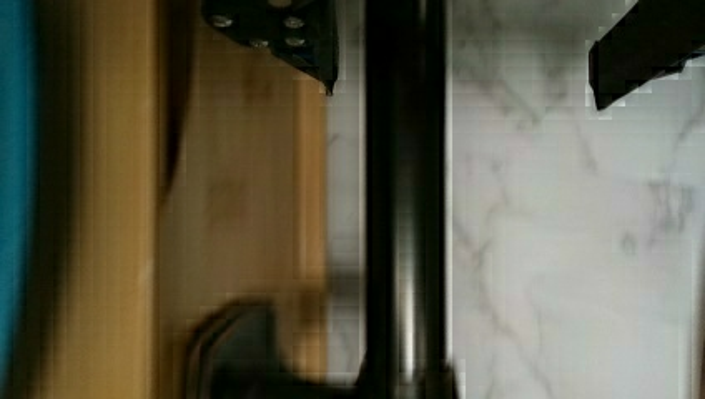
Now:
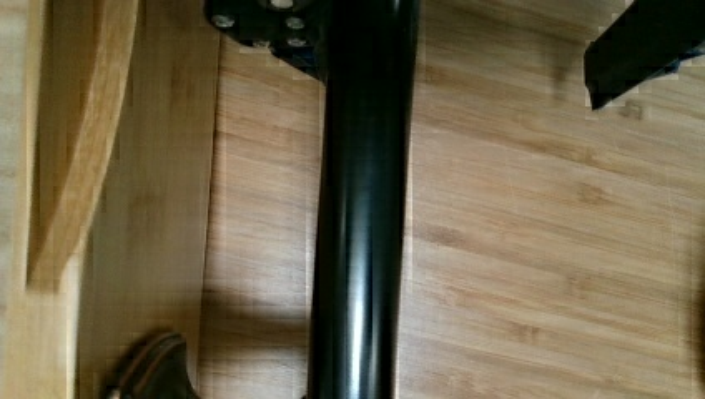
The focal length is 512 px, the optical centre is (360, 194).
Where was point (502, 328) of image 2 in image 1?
out of view
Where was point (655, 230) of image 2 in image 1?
out of view
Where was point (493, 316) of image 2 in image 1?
out of view
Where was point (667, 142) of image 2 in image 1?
out of view
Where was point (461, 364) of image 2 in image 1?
out of view
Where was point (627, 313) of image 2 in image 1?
out of view
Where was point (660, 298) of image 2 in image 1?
out of view
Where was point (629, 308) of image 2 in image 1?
out of view
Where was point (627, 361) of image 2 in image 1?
out of view
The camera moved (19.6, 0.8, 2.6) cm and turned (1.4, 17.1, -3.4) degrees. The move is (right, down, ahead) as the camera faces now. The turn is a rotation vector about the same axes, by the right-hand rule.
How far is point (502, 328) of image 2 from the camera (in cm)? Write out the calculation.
Match in image 1: out of view, so can't triangulate
Depth ≈ 20.0 cm
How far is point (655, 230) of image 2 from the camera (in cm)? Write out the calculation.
Match in image 1: out of view, so can't triangulate
Depth ≈ 20.4 cm
